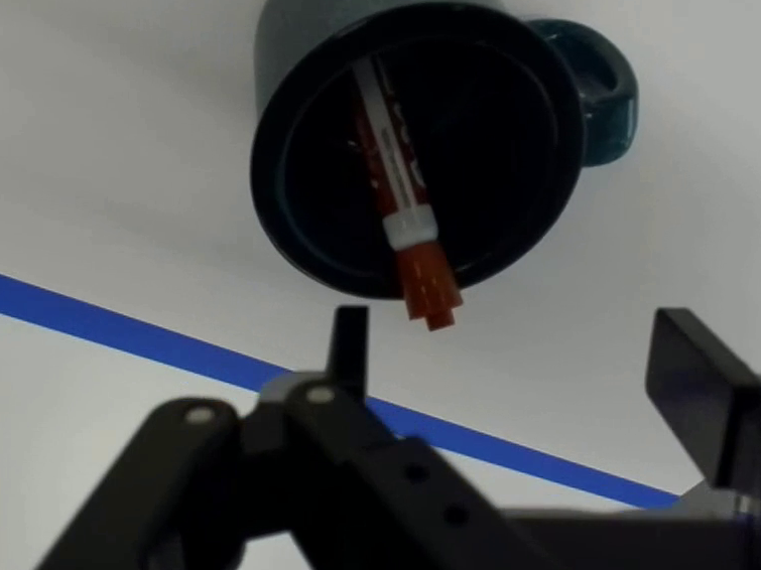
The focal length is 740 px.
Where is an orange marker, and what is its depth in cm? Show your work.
Position in the image: (430, 292)
Opposite edges: (377, 201), (424, 186)
Size in the image = sqrt((424 - 377)^2 + (201 - 186)^2) = 49 px
Actual size ≈ 1.6 cm
Depth = focal length * actual size / size in the image = 740 * 1.6 / 49 = 24.2 cm
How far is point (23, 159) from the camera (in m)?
0.298
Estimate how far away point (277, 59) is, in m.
0.206
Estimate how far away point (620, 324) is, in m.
0.418
